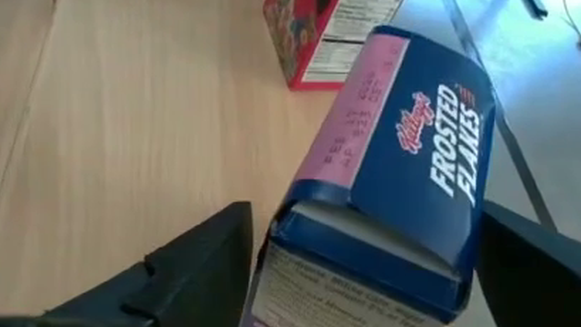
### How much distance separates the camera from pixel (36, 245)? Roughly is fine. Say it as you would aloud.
One hundred eighty-four millimetres

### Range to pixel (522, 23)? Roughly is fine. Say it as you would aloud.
Two thousand four hundred eighty-six millimetres

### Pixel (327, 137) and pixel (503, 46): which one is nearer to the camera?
Pixel (327, 137)

